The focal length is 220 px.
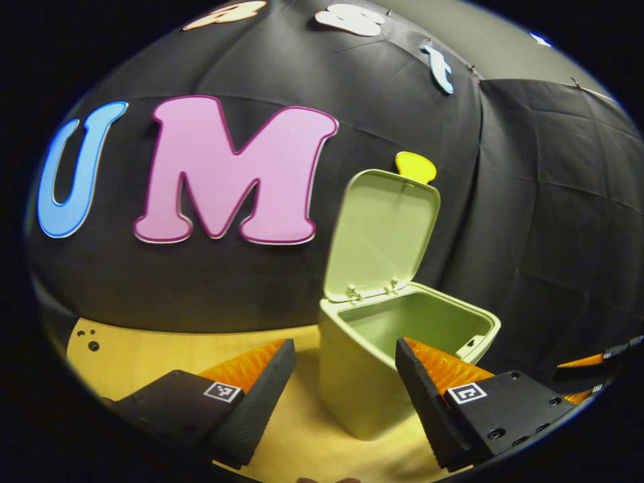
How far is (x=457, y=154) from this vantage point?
1.847ft

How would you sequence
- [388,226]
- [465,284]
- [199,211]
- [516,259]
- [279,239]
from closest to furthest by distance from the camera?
[388,226]
[199,211]
[279,239]
[516,259]
[465,284]

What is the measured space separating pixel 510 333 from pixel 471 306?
539 mm

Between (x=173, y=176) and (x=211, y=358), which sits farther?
(x=211, y=358)

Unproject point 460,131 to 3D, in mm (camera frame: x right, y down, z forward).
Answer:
(465, -447, 540)

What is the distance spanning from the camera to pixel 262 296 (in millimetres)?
474

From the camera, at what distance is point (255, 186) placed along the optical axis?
37.4 centimetres

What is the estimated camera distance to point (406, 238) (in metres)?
0.315

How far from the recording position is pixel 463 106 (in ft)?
1.686

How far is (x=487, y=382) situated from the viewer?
0.055 metres

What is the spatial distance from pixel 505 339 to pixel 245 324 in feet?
2.847

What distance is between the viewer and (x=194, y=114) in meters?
0.269

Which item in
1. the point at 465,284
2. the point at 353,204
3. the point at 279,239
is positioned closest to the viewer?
the point at 353,204

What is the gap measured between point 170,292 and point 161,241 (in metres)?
0.134

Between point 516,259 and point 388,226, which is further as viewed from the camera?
point 516,259

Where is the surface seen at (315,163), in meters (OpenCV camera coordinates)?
(-0.015, -0.175, 0.399)

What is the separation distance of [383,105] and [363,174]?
33.6 centimetres

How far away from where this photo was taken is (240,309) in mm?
468

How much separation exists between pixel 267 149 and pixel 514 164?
818mm

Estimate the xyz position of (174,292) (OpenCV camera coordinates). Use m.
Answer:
(-0.327, 0.122, 0.380)

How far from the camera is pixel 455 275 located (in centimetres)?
70.7

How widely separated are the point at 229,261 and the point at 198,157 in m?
0.237

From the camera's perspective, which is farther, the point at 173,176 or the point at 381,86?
the point at 381,86
